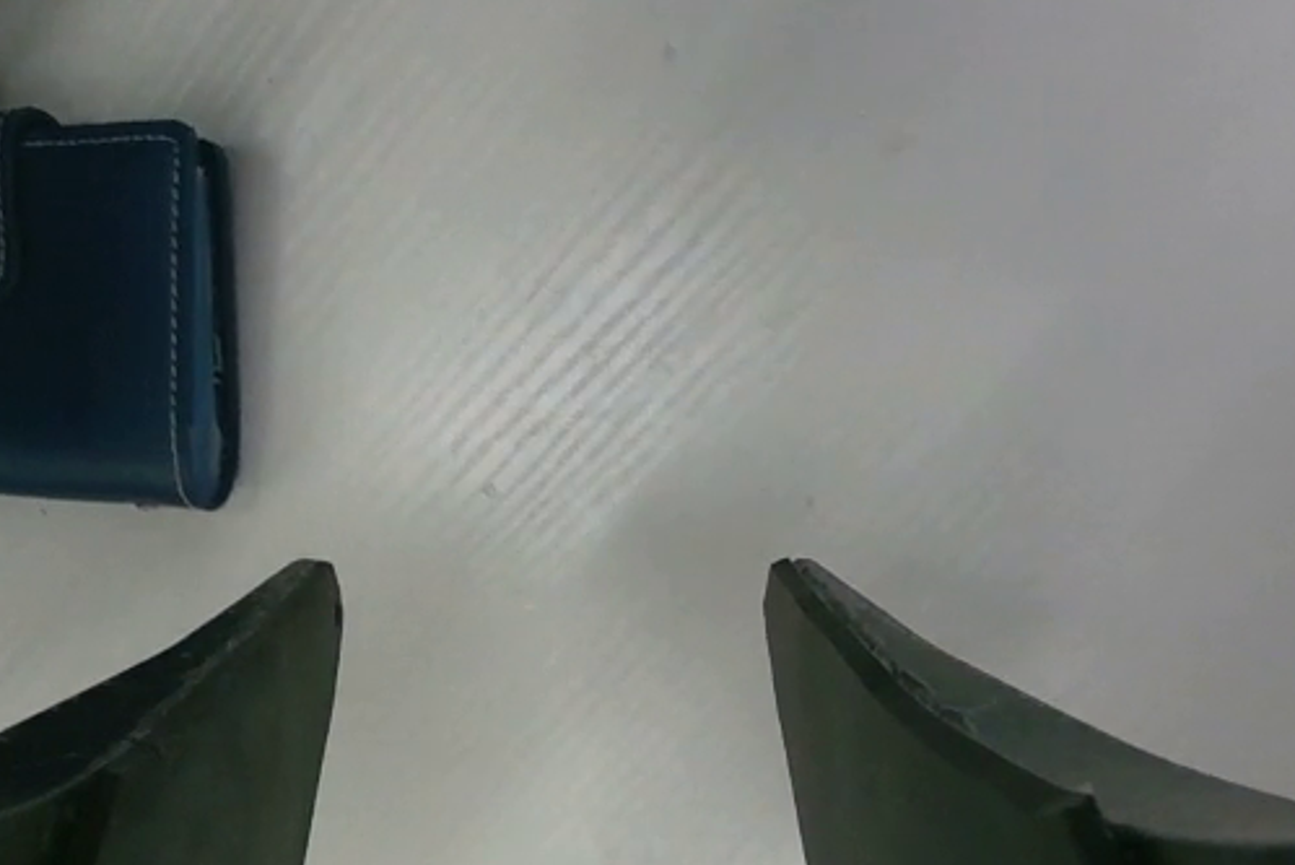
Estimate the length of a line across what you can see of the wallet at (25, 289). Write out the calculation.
Real size ≈ 7.7 cm
Edges: (11, 492), (38, 114)
Apparent size = √((38 - 11)² + (492 - 114)²) = 379 px
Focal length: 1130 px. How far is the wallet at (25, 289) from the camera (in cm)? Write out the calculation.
Distance from the camera = focal length · real size / apparent size = 1130 · 7.7 / 379 = 23.0 cm
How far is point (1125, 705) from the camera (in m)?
0.183
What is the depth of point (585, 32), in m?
0.203
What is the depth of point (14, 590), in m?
0.252
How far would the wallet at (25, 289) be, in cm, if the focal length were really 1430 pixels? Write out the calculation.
Distance from the camera = focal length · real size / apparent size = 1430 · 7.7 / 379 = 29.1 cm
